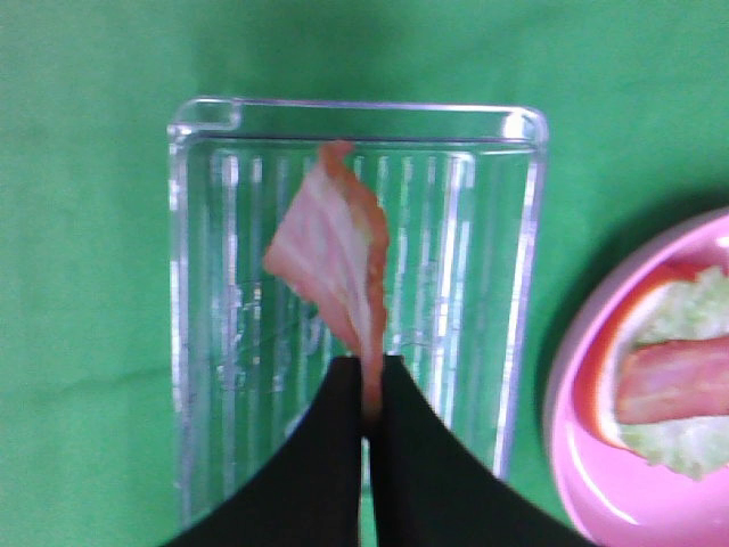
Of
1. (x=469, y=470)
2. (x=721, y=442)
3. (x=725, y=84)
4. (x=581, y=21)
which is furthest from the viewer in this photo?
(x=721, y=442)

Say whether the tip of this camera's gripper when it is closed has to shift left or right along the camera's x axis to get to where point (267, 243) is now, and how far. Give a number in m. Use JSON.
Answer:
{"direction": "left", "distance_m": 0.042}

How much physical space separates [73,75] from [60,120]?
1.8 centimetres

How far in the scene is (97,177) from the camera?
0.741 feet

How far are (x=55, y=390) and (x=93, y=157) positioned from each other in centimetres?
10.0

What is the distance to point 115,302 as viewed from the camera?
0.238m

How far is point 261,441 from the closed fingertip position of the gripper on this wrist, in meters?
0.165

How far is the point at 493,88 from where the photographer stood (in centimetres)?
25.6

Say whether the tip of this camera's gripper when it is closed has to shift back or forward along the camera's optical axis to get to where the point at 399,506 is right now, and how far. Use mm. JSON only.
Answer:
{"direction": "back", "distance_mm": 52}

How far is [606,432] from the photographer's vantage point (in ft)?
0.942

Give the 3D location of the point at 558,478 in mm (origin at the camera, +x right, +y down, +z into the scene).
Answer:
(100, 117, 288)

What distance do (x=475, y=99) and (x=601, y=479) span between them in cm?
22.7

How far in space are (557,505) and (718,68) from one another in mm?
248

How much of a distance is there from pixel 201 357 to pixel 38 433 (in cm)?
7.4

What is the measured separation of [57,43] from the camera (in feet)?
0.697

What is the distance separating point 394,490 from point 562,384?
22.2 cm

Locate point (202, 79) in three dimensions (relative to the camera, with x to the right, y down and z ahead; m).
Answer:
(-0.064, -0.068, 0.227)

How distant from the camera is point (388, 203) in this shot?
25.7cm

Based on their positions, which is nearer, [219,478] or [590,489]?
[219,478]

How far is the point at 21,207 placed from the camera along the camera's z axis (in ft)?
0.728

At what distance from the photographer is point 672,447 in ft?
0.987

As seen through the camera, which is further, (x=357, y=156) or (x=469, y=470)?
(x=357, y=156)

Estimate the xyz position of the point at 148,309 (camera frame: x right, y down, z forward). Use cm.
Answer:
(-9.2, 2.6, 24.2)

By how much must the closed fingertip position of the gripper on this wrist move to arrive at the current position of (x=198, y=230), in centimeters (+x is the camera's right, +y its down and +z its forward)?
(-6.9, -3.9, 11.8)

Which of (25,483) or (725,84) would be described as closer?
(25,483)

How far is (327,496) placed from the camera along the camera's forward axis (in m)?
0.069

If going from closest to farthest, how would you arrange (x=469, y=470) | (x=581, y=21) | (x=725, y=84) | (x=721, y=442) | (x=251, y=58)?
1. (x=469, y=470)
2. (x=251, y=58)
3. (x=581, y=21)
4. (x=725, y=84)
5. (x=721, y=442)
